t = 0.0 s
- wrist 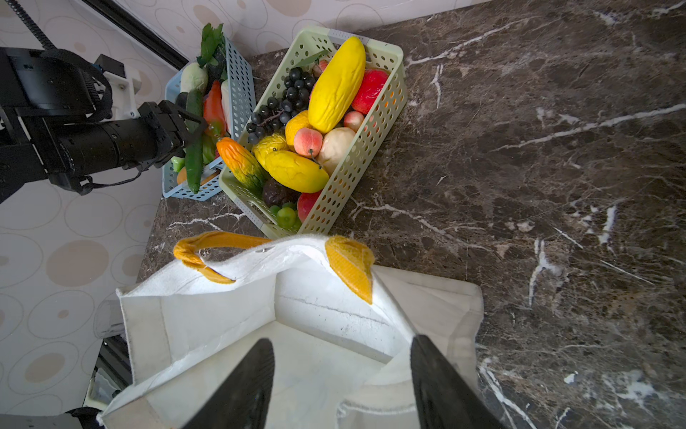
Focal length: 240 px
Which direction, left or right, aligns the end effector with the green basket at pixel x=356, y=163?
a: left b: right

b

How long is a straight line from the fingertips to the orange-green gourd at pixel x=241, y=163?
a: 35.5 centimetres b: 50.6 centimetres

a

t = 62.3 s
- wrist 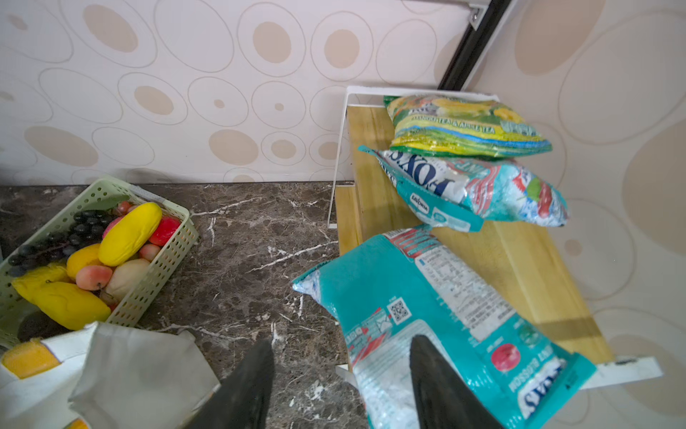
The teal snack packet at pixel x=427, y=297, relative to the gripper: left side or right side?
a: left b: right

b

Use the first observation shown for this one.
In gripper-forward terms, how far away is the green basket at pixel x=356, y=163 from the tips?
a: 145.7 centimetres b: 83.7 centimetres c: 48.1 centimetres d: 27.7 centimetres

d

